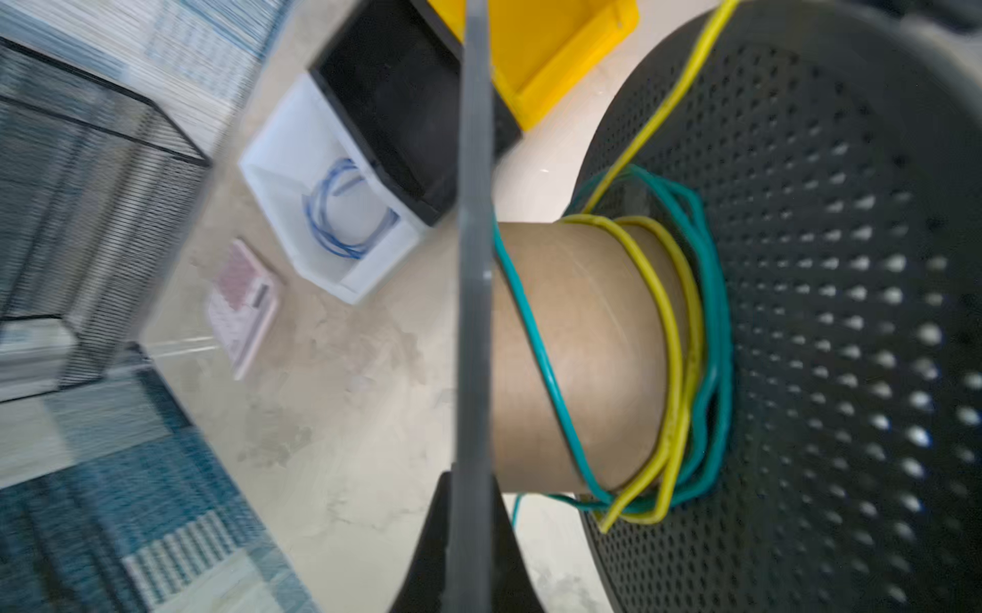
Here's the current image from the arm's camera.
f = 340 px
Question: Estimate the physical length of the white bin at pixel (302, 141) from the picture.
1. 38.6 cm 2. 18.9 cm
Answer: 2.

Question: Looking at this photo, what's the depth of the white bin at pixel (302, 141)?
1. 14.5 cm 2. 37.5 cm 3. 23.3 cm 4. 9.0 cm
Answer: 2.

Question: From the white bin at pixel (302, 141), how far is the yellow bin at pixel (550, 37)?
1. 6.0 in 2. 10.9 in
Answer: 2.

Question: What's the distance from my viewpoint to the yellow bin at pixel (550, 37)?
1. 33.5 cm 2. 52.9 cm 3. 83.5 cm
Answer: 1.

